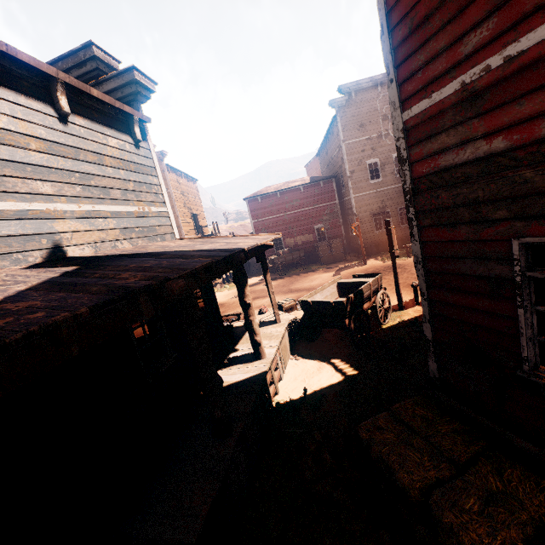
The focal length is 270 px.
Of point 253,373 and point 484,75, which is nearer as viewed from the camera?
point 484,75

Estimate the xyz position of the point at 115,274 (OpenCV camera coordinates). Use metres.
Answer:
(-1.68, 0.02, 2.91)

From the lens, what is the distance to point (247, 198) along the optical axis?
24453 millimetres

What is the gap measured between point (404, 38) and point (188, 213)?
2462 cm

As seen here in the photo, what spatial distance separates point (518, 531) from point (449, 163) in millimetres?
3710

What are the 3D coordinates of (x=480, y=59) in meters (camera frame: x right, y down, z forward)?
(2.01, -2.05, 2.62)

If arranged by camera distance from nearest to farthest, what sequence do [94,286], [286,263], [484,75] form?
[94,286] < [484,75] < [286,263]

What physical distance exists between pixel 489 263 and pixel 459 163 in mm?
1178

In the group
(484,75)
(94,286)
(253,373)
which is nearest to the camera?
(94,286)

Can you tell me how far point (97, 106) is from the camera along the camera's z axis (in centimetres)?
528

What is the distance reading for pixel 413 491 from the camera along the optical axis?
3.00 meters

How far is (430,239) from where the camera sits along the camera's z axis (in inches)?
146

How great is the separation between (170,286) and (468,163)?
3447 millimetres

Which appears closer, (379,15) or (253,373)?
(379,15)

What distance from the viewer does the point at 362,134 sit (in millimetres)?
20625

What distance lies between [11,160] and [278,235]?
5991mm

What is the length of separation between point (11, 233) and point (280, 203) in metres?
22.2

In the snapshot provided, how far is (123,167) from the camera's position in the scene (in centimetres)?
570

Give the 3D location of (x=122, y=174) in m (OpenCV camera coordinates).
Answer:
(-3.10, -2.01, 5.62)

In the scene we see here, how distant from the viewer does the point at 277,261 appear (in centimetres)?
2277

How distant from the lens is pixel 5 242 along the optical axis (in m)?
3.44

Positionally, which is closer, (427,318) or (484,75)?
(484,75)

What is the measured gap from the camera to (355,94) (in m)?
20.2
